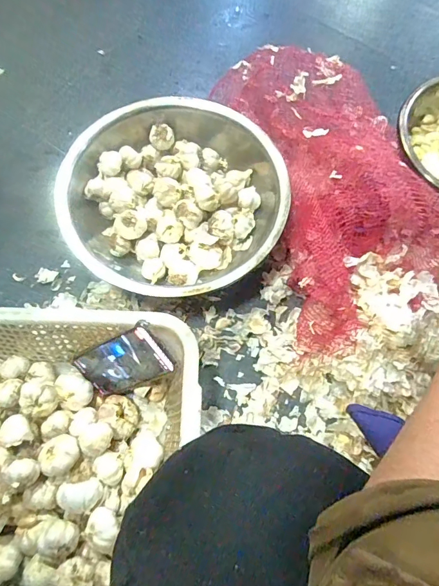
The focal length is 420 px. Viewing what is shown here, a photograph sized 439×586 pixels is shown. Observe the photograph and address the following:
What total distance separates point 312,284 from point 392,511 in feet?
1.450

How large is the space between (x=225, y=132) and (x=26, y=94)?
0.416m

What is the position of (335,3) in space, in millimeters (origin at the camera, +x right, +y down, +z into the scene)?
(260, -651, 948)

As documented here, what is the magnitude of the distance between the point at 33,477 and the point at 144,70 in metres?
0.771

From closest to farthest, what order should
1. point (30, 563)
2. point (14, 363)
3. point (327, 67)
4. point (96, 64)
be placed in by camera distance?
point (30, 563), point (14, 363), point (327, 67), point (96, 64)

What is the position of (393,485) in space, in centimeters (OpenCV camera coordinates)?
(7.8, 8.6, 18.9)

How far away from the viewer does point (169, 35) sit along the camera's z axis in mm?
899

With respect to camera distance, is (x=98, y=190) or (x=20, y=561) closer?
(x=20, y=561)

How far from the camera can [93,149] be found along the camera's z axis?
0.724 meters

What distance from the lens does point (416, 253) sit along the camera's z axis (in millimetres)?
699

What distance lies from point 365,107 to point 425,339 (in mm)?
425

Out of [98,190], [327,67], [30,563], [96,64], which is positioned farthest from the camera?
[96,64]

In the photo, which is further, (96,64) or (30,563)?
(96,64)

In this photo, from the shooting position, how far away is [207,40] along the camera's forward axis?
2.953ft

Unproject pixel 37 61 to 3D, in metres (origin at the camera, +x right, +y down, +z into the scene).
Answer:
(-0.371, -0.471, 0.857)

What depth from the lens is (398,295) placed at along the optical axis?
2.030ft

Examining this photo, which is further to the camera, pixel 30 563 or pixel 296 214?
pixel 296 214

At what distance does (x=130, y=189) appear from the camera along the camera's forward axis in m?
0.697

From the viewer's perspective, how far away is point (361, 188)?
2.065ft

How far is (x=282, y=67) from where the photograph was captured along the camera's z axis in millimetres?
767

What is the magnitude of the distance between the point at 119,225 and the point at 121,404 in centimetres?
28.0

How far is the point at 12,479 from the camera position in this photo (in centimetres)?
52.1

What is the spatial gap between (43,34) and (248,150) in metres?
0.513
